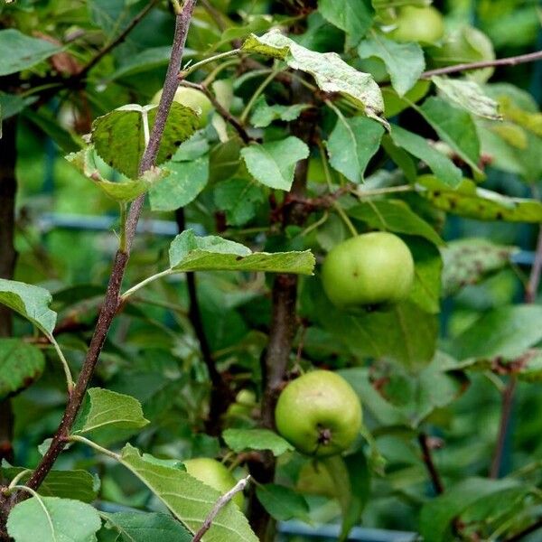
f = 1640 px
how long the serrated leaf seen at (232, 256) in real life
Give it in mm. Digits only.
79
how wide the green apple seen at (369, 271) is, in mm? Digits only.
62
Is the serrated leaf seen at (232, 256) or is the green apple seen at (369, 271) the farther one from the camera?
green apple
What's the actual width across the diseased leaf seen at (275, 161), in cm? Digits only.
3.9
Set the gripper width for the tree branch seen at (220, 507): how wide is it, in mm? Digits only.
4
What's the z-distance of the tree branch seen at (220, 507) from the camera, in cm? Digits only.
86.0
